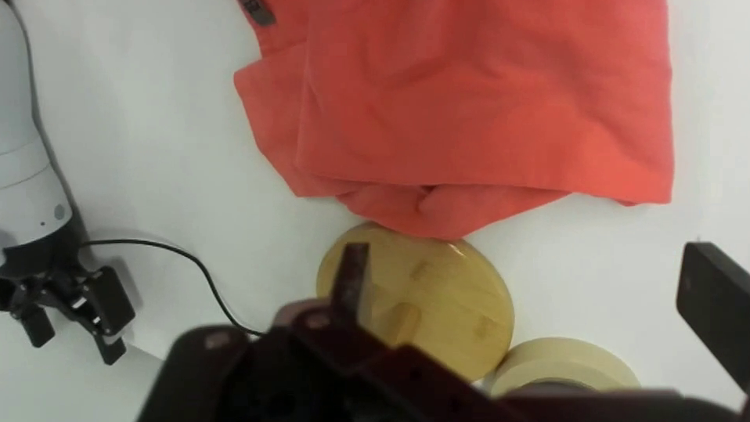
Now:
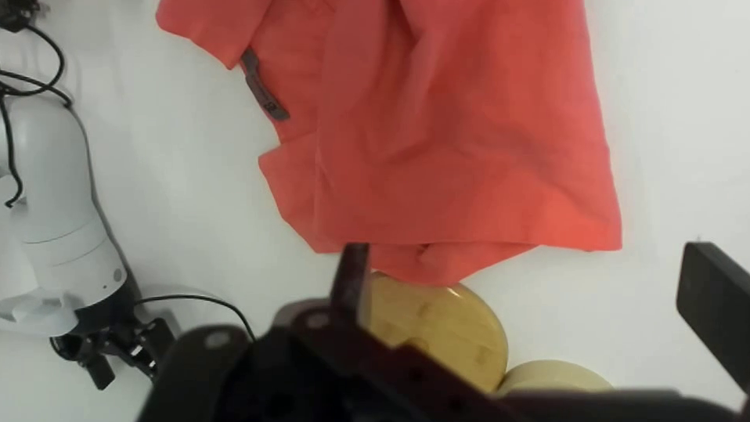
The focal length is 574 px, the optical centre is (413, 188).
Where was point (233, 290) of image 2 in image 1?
[196, 237]
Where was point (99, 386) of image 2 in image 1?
[35, 343]
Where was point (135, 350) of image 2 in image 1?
[78, 302]
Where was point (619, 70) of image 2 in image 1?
out of view
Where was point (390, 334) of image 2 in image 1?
[378, 299]
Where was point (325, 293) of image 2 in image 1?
[304, 247]
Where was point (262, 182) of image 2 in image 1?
[237, 104]
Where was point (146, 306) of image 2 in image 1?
[93, 251]
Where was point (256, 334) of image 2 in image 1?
[220, 292]
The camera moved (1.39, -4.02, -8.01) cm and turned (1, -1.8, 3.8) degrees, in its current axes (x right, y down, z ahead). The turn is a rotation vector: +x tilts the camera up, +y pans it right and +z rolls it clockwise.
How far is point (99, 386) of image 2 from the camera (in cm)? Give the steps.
Same point in image 1: (35, 343)
Lens distortion: small
Corrected for the turn = (35, 343) rotated by (-1, 1.8, -3.8) degrees = (70, 374)
Parallax in x = 70 − 99 = -29 px
Pixels from centre = 70 − 413 = -343 px
Depth = (focal length × move right − pixels from centre × move ahead) ÷ parallax = (574 × 1.39 − (-343) × (-8.01)) ÷ (-29) = (797.86 − 2747.43) ÷ (-29) = -1949.57 ÷ (-29) = 67.2 cm
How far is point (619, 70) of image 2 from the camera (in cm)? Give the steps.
Same point in image 1: out of view, so can't triangulate
Depth ≈ 37.7 cm
